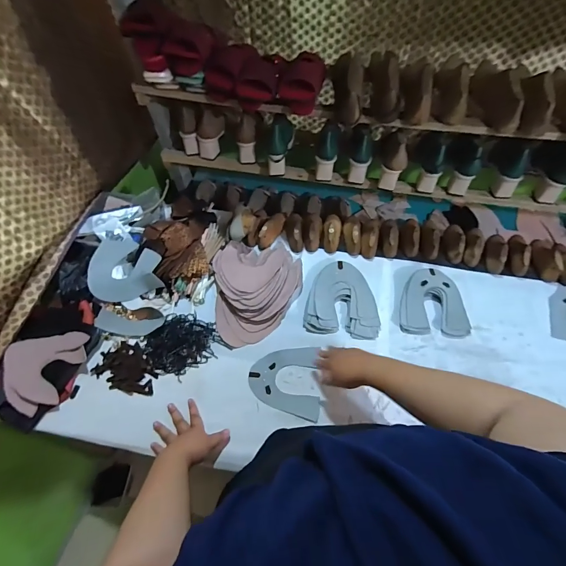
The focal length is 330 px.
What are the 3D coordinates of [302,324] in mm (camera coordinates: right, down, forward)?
(47, 103, 811)

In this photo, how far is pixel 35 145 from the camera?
0.781m

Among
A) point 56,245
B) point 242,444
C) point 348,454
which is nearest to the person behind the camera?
point 348,454

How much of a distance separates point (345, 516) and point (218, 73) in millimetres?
875

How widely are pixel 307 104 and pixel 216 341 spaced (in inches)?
23.49

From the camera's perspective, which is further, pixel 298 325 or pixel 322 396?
pixel 298 325

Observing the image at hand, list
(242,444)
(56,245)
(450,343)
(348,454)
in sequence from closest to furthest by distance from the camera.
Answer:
(348,454) < (242,444) < (450,343) < (56,245)

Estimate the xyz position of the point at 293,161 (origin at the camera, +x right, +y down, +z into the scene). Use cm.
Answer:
(4.5, -50.0, 139.1)

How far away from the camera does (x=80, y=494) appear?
123.9cm

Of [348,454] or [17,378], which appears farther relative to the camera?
[17,378]

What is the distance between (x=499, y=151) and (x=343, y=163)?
0.398 m

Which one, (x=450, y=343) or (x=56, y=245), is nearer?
(x=450, y=343)

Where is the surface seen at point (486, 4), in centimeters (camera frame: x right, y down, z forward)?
(50.9, -69.3, 85.5)

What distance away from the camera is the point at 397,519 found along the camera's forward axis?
0.218 metres

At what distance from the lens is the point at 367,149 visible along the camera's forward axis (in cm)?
89.5

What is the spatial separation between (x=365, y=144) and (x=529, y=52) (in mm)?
515

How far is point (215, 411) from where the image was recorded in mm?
702

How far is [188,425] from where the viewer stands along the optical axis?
0.670 meters

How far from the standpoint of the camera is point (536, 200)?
0.904m

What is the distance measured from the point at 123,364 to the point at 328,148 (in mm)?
743

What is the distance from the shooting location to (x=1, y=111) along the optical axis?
69.5 centimetres

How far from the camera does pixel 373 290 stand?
85.3 cm

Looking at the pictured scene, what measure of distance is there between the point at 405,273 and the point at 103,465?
1321 millimetres
